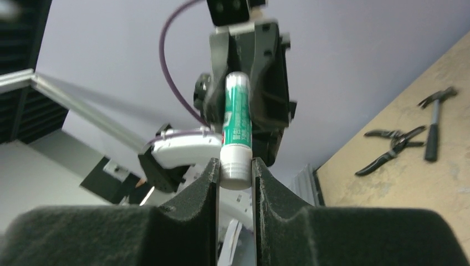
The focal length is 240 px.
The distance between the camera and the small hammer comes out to 46.3 cm.
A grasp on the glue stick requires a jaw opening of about 1.8 cm.
